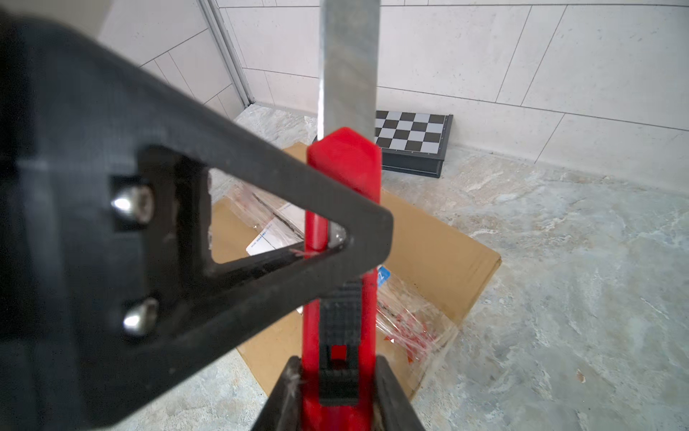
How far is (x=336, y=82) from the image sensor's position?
79 millimetres

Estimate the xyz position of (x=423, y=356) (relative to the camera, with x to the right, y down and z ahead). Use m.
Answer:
(0.065, 0.081, 0.171)

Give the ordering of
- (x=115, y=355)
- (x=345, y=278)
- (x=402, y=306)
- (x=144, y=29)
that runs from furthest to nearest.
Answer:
(x=144, y=29), (x=402, y=306), (x=345, y=278), (x=115, y=355)

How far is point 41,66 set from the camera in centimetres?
3.4

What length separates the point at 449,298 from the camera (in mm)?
194

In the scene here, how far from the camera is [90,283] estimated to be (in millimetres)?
42

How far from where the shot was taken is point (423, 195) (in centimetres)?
41.8

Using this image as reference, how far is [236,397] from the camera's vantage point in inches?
11.69

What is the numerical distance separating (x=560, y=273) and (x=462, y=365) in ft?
0.587

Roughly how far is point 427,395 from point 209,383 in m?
0.267

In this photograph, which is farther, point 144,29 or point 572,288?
point 144,29

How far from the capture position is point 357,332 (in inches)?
2.83

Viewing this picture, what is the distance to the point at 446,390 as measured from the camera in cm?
26.8

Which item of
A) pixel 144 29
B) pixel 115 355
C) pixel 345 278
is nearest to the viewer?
pixel 115 355

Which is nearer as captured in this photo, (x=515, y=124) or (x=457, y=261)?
(x=457, y=261)

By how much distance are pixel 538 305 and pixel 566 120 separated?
0.932 feet

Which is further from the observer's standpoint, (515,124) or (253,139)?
(515,124)

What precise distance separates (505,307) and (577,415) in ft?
0.349

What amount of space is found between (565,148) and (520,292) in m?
0.270

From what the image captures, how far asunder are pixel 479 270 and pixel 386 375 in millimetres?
171

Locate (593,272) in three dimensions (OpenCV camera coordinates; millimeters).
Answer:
(337, 46, 310)

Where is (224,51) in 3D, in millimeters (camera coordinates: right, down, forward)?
(-278, -441, 626)

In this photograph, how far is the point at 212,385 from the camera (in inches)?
12.13
